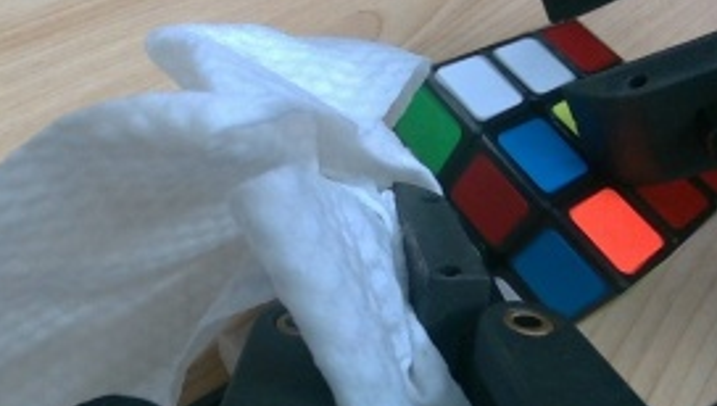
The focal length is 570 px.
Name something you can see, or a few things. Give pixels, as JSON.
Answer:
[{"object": "crumpled white wipe", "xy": [164, 228]}]

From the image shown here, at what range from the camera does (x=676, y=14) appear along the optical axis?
28.8cm

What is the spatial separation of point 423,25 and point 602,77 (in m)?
0.15

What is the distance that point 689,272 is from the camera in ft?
0.61

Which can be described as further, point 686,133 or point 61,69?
point 61,69

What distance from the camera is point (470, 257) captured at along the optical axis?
0.08 meters

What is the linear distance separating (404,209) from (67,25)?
137 mm

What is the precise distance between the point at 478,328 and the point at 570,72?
0.302 feet

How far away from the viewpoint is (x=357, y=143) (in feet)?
0.29

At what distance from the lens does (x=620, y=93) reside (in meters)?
0.08

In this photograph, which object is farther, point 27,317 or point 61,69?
point 61,69

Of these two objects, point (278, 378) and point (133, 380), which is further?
point (133, 380)

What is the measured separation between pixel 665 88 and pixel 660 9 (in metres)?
0.25

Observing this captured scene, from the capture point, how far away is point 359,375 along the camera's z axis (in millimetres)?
65

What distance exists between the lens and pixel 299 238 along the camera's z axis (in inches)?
2.58

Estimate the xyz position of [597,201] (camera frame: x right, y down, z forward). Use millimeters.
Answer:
(52, 0, 129)

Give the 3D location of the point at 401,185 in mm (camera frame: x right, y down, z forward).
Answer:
(7, -3, 93)

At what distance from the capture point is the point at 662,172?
0.334 feet
